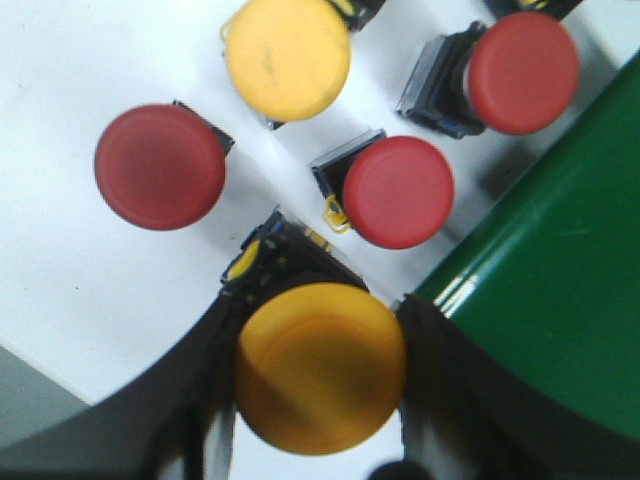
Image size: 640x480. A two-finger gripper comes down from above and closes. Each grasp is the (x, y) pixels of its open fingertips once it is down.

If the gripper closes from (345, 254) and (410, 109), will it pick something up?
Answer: Yes

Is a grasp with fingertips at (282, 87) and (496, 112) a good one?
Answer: No

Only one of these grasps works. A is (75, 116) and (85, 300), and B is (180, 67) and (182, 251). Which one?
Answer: B

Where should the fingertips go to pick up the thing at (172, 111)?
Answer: [[121, 84], [219, 234]]

